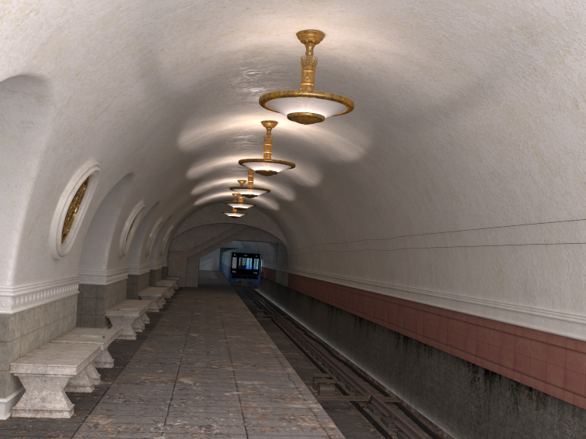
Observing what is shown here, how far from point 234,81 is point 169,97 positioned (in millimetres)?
994

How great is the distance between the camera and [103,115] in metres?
7.14

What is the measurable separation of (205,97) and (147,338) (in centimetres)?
527

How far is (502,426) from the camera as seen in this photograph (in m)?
8.77

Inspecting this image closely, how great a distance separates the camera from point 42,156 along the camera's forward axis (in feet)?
20.2

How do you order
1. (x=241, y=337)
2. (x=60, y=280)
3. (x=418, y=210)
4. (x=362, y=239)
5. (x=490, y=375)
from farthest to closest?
(x=362, y=239) > (x=241, y=337) > (x=418, y=210) > (x=490, y=375) > (x=60, y=280)

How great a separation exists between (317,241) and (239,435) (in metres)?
16.8

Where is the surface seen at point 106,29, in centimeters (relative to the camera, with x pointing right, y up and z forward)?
(-141, 144, 530)

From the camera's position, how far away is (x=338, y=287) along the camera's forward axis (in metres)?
19.9

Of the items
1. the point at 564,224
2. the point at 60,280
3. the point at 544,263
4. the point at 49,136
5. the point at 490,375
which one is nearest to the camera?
the point at 49,136

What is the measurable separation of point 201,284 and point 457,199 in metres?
27.8

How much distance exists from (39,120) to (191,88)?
307 centimetres

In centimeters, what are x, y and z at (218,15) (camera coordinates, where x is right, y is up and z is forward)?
(-68, 186, 634)

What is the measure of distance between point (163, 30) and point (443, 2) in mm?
2431

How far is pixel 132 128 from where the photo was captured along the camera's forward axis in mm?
8615

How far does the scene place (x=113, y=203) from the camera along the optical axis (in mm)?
12042

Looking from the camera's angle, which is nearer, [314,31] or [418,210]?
[314,31]

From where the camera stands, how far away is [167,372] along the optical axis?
9252 millimetres

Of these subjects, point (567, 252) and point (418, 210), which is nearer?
point (567, 252)

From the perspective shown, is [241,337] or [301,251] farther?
[301,251]

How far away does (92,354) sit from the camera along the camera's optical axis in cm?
741

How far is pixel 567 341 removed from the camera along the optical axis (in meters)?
7.19

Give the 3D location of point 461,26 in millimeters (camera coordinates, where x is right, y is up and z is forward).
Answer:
(1501, 1716, 6183)
